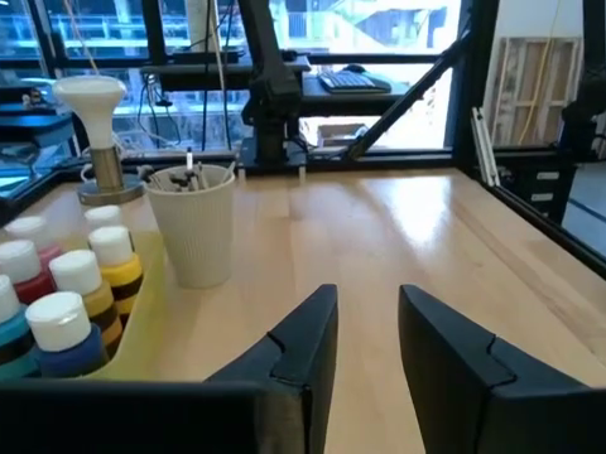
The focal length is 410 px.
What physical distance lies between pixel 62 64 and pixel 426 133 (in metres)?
3.43

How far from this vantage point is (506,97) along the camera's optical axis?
10.894 feet

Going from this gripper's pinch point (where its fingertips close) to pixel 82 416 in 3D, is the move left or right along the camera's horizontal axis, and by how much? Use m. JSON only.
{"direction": "left", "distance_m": 0.036}

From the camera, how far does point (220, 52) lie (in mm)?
1203

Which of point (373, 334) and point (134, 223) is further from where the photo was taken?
point (134, 223)

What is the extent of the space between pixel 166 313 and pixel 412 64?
11.802 ft

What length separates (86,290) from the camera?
27.5 centimetres

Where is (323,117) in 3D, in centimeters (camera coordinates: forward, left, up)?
(121.9, -6.3, 32.5)

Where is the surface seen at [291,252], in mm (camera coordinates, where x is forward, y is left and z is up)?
(487, 14, -31)

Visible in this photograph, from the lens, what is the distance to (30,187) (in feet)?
2.19

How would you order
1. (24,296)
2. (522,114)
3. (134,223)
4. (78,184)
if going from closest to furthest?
(24,296), (134,223), (78,184), (522,114)

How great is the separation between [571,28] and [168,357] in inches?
155.02

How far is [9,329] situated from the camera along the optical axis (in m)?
0.26

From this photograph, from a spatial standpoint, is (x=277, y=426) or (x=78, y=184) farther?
(x=78, y=184)

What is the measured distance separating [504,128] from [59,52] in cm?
363.6

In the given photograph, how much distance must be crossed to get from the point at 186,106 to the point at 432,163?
820mm

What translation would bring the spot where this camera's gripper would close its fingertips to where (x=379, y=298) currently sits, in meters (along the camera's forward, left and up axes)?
(0.291, -0.059, -0.050)

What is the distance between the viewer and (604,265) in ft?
1.41

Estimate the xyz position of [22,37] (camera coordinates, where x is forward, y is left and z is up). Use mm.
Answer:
(3179, 2098, 1422)

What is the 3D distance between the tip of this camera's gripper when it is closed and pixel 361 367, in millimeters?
228

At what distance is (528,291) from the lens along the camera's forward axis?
1.315ft

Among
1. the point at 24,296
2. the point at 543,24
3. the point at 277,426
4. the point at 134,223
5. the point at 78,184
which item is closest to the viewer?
the point at 277,426

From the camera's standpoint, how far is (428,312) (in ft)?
0.28

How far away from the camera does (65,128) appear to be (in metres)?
2.69

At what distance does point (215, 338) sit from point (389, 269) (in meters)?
0.20

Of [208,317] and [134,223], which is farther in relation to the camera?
[134,223]

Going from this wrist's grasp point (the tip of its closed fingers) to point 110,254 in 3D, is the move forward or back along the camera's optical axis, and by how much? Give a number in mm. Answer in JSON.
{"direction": "forward", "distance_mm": 197}
